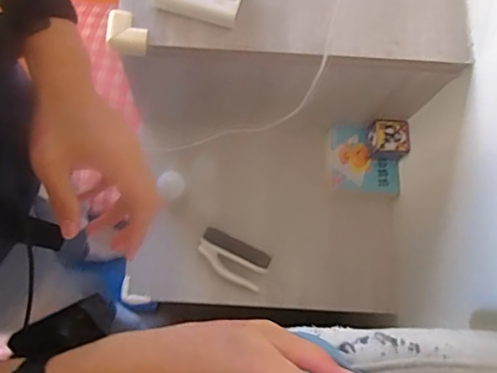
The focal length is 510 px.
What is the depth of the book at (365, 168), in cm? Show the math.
Endpoints: (326, 162), (398, 162)
Physical size ≈ 13.2 cm
Apparent size = 398 − 326 = 72 px
Distance from the camera = focal length × physical size / apparent size = 510 × 13.2 / 72 = 93.5 cm
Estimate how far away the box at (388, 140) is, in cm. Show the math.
Endpoints: (367, 140), (410, 140)
Physical size ≈ 7.7 cm
Apparent size = 410 − 367 = 43 px
Distance from the camera = focal length × physical size / apparent size = 510 × 7.7 / 43 = 91.3 cm
